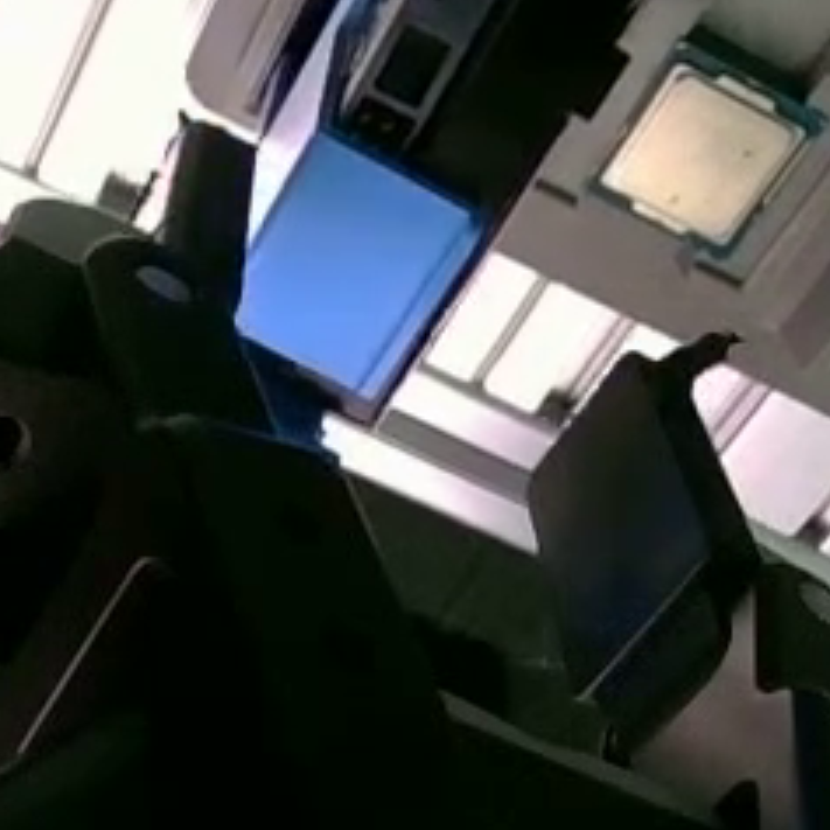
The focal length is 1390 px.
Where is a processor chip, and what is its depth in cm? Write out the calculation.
Position in the image: (712, 145)
Edges: (659, 222), (749, 88)
Apparent size = sqrt((749 - 659)**2 + (222 - 88)**2) = 161 px
True size ~ 3.3 cm
Distance from the camera = focal length * true size / apparent size = 1390 * 3.3 / 161 = 28.5 cm
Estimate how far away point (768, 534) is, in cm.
36.2
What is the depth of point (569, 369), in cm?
34.1
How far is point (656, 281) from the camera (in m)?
0.316
